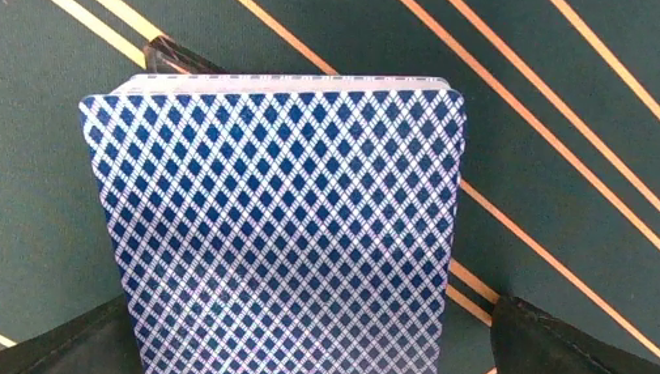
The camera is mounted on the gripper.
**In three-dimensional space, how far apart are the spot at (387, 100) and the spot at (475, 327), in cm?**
Estimated: 8.2 centimetres.

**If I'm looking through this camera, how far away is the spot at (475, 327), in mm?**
Depth: 150 millimetres.

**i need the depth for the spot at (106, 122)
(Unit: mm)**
Close to 96 millimetres.

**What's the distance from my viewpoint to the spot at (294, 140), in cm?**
9.8 centimetres from the camera.

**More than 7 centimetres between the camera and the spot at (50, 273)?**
yep

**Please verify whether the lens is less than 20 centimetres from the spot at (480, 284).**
yep

